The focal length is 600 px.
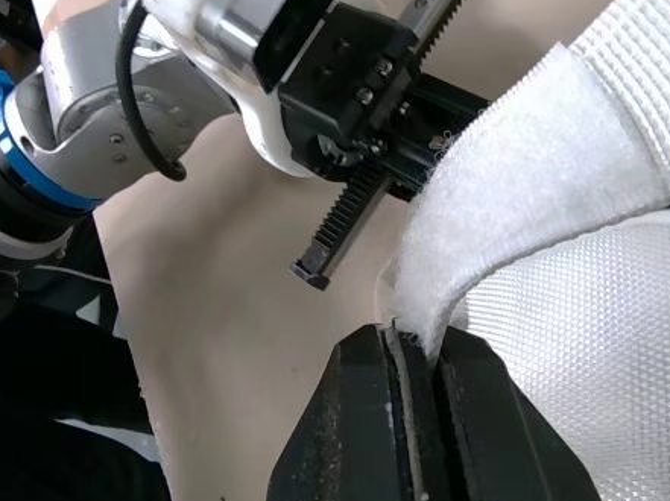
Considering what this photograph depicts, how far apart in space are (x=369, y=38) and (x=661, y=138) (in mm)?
121

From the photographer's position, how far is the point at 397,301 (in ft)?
0.278

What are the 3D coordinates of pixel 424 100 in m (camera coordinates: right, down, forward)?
(0.027, -0.045, 0.180)

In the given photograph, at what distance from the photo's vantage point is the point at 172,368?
28.8 centimetres

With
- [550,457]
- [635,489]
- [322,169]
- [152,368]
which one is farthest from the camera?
[152,368]

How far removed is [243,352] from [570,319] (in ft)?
0.501

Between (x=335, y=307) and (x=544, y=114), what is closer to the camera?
(x=544, y=114)

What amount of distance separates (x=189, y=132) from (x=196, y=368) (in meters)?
0.107

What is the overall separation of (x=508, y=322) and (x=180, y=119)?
15.6 cm

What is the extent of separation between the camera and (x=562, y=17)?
221 millimetres

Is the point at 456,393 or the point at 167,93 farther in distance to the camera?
the point at 167,93

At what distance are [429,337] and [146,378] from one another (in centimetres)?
25.2

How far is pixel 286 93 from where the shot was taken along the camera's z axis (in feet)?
0.567

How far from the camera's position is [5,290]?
0.302 m

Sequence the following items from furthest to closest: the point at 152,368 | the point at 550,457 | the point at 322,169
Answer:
1. the point at 152,368
2. the point at 322,169
3. the point at 550,457

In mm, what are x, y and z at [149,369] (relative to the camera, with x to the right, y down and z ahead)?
(-93, 60, 299)

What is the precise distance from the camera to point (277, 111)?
0.606ft

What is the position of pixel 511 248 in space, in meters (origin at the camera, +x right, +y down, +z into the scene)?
(0.020, 0.000, 0.068)

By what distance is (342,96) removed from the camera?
167 millimetres

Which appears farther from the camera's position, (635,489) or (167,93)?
(167,93)

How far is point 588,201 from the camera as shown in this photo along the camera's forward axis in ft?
0.212

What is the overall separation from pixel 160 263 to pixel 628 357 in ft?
0.825

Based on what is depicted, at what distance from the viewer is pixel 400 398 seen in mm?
69
